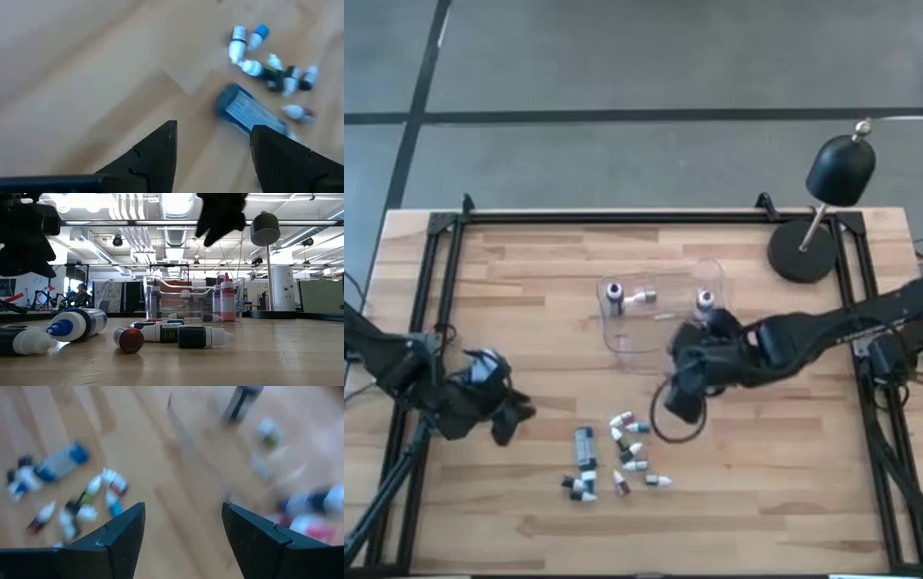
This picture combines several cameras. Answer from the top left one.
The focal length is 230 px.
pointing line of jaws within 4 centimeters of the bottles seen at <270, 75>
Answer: no
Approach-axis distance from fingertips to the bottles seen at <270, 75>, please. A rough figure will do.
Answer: approx. 18 centimeters
